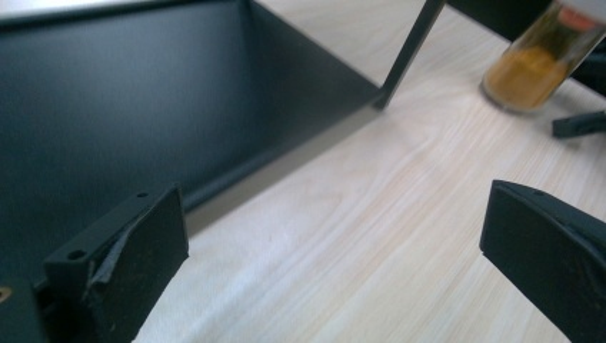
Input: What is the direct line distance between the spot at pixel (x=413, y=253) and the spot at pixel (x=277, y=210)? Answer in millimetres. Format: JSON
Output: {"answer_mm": 83}
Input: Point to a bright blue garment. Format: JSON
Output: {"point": null}
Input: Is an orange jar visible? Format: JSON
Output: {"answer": true}
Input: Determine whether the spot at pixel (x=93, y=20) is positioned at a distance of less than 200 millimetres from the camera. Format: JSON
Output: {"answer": false}
